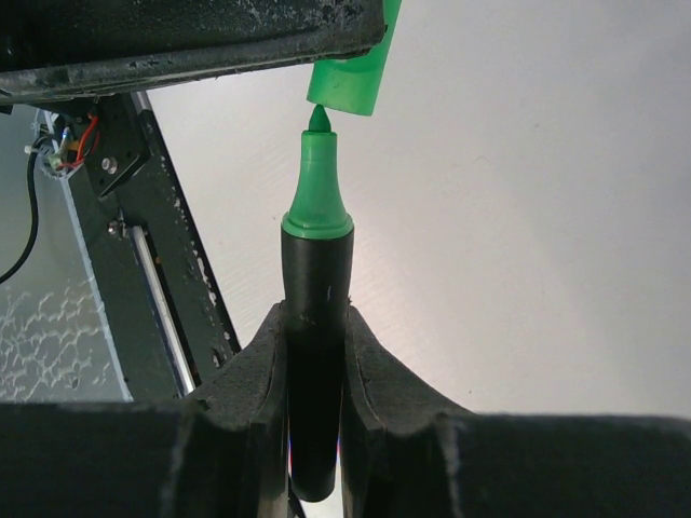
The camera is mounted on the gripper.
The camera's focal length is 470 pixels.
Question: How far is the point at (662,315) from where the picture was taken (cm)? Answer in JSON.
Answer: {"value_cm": 21.3}

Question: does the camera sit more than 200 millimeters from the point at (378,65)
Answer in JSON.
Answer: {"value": false}

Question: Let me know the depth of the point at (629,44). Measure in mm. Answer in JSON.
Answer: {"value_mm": 223}

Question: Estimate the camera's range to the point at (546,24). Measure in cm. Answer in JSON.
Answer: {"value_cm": 24.0}

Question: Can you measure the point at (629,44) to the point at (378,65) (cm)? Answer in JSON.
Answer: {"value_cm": 18.6}

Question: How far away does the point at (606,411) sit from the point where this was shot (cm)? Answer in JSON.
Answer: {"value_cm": 22.1}

